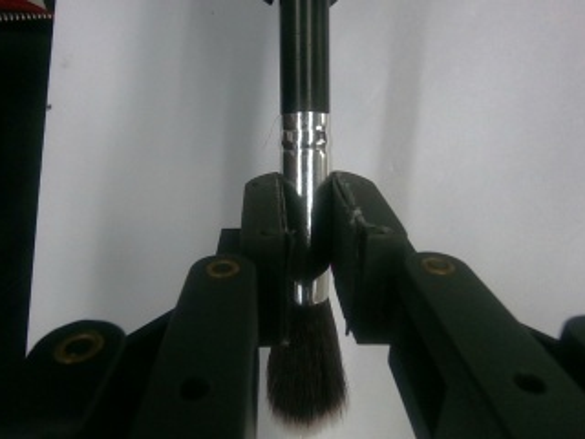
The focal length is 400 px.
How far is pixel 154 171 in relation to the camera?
166 mm

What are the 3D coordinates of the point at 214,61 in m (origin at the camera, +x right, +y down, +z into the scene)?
(-0.033, -0.067, 0.167)

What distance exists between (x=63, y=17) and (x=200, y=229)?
10.9 centimetres

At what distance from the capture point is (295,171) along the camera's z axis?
9.0 centimetres

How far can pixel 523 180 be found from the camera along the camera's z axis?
0.560ft

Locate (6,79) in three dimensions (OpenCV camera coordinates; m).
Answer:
(-0.123, -0.060, 0.165)

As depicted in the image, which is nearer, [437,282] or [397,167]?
[437,282]

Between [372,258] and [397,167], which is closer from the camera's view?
[372,258]

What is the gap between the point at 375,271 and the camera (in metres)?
0.077

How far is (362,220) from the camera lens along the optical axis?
80 millimetres

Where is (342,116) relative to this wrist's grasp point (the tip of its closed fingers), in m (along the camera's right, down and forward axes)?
(0.017, -0.052, 0.056)

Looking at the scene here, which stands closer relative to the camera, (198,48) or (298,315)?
(298,315)

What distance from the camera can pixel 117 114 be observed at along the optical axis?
0.166 meters

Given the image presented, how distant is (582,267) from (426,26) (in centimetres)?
12.1

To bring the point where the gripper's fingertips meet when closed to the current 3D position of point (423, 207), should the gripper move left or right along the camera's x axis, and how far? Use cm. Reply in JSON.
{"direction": "right", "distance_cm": 5.0}

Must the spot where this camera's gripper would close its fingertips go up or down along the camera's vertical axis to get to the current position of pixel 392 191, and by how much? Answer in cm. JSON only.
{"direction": "up", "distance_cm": 2.0}

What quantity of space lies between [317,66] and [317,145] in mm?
17

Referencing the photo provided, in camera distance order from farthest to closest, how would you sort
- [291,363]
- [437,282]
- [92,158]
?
1. [92,158]
2. [291,363]
3. [437,282]

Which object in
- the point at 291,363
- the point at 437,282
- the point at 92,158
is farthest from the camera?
the point at 92,158

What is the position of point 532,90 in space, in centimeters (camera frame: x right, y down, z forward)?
(10.2, -5.5, 17.1)

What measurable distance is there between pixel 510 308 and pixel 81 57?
0.693 feet

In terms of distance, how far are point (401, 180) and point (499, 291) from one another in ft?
0.205

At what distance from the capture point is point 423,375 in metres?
0.066

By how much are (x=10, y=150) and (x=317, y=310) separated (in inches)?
6.10

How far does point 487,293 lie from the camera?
0.067 meters

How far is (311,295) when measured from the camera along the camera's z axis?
0.094 metres

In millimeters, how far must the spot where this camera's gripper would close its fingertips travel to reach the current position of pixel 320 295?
20
